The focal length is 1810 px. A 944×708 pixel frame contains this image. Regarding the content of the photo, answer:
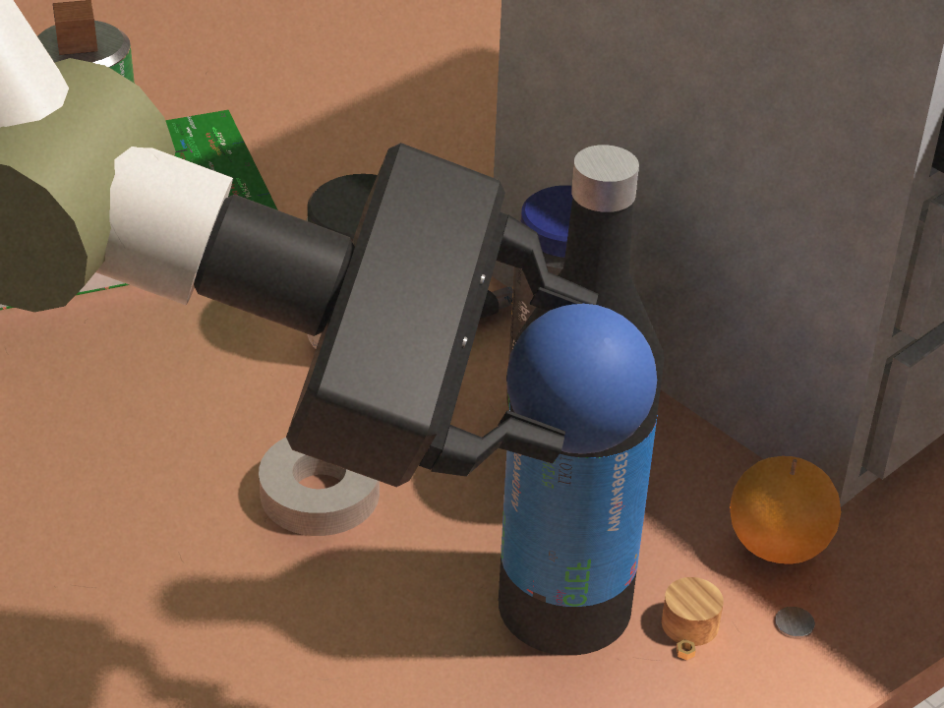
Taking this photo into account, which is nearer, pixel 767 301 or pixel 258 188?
pixel 767 301

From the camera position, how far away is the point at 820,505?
102.2cm

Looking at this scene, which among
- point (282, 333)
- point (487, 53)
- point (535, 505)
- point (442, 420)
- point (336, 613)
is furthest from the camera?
point (487, 53)

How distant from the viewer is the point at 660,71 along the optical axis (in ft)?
3.42

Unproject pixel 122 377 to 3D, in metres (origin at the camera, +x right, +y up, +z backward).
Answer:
(-0.225, -0.015, -1.164)

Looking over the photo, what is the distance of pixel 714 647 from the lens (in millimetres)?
1005

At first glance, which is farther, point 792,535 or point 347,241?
point 792,535

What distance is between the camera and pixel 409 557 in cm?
105.0

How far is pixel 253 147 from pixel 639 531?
0.54 meters

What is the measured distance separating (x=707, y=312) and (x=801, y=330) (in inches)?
2.91

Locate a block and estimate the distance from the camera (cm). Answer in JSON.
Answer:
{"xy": [75, 27], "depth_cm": 117.5}

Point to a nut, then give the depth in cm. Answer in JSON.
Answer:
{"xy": [685, 645], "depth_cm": 100.2}

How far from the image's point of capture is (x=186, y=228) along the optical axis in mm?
743

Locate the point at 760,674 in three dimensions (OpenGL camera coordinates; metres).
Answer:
(0.158, -0.176, -0.991)

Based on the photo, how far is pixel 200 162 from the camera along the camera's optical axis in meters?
1.31

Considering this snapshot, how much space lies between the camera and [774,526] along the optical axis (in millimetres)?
1020

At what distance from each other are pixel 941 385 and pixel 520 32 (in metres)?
0.34

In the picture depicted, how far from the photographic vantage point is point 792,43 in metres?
0.96

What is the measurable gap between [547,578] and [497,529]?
11.2cm
